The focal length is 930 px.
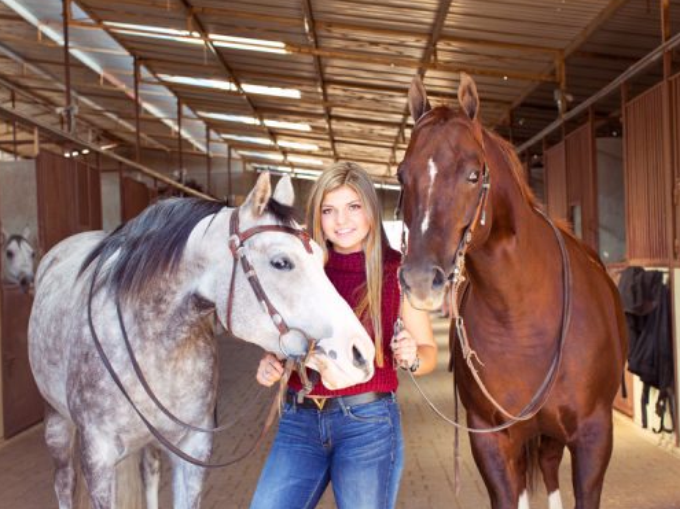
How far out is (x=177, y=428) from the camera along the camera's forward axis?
2798 mm

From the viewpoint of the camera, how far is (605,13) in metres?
6.73

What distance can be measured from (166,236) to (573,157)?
257 inches

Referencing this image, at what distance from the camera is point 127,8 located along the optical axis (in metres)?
8.74

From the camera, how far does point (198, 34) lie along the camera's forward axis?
9405 mm

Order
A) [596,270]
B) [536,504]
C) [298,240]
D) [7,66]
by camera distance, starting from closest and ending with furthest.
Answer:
1. [298,240]
2. [596,270]
3. [536,504]
4. [7,66]

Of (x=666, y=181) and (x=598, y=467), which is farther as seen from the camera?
(x=666, y=181)

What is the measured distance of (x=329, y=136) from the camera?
53.8 ft

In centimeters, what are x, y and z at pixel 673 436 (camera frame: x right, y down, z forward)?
(201, 110, 567)

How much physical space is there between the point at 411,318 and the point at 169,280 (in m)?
0.76

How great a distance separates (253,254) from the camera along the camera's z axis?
7.74ft

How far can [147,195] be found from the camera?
12439mm

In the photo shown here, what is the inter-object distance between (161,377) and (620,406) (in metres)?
5.20

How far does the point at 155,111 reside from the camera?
15548 mm

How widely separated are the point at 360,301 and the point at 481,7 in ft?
16.9

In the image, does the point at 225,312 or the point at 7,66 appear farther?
the point at 7,66

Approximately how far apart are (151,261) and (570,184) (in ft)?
21.8

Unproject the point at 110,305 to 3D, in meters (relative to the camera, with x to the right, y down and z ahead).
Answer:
(-0.70, 0.15, 2.83)

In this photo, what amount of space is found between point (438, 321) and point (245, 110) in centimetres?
751

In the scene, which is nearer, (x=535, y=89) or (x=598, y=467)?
(x=598, y=467)

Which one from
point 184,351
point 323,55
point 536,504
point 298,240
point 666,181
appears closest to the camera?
point 298,240

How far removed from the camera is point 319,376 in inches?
87.0

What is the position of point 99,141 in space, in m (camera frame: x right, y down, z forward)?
(-5.06, -2.37, 19.59)
